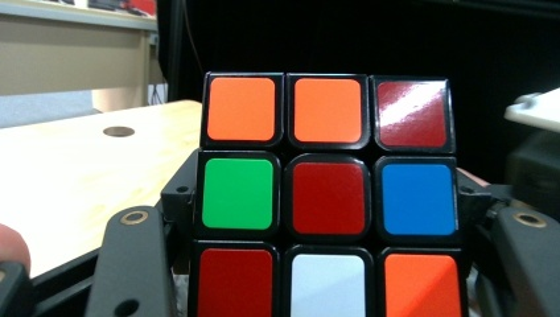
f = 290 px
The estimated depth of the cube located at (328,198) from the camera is seventy-one millimetres.
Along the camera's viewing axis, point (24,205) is two hundred eighty-seven millimetres out.
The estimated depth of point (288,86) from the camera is seventy-seven millimetres.
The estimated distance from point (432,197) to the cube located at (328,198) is twenty-five millimetres.
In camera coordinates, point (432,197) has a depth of seventy millimetres.
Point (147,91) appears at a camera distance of one thousand seven hundred sixty millimetres.
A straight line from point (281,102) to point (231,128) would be fifteen millimetres long.
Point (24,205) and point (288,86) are three hundred forty-one millimetres apart.
